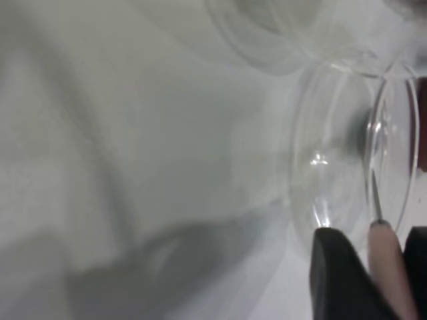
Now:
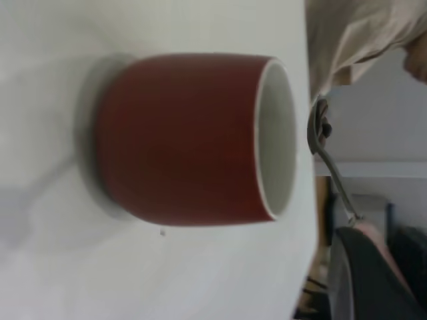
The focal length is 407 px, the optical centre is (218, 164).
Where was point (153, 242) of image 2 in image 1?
[414, 210]
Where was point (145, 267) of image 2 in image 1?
[409, 227]
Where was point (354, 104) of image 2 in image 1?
out of view
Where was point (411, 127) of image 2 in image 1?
out of view
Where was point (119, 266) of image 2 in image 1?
[403, 214]
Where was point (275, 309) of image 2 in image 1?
out of view
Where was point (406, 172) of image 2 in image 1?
out of view
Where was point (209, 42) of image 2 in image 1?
out of view
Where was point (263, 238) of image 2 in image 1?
out of view
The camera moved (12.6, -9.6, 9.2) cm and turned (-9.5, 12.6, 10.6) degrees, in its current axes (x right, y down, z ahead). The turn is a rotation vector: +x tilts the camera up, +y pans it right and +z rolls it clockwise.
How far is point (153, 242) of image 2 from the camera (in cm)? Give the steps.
Same point in image 1: (414, 210)
Lens distortion: small
Corrected for the turn = (414, 210) rotated by (9.5, -12.6, -10.6) degrees = (312, 115)
Shift in x = 312 − 153 = 159 px
Pixels from centre = 312 − 218 = 94 px
Depth = (focal length × move right − pixels from centre × move ahead) ÷ shift = (407 × 12.6 − 94 × 9.2) ÷ 159 = (5128.2 − 864.8) ÷ 159 = 4263.4 ÷ 159 = 26.8 cm
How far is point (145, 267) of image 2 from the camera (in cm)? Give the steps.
Same point in image 1: (409, 227)
Lens distortion: small
Corrected for the turn = (409, 227) rotated by (9.5, -12.6, -10.6) degrees = (310, 132)
Shift in x = 310 − 145 = 165 px
Pixels from centre = 310 − 218 = 92 px
Depth = (focal length × move right − pixels from centre × move ahead) ÷ shift = (407 × 12.6 − 92 × 9.2) ÷ 165 = (5128.2 − 846.4) ÷ 165 = 4281.8 ÷ 165 = 26.0 cm
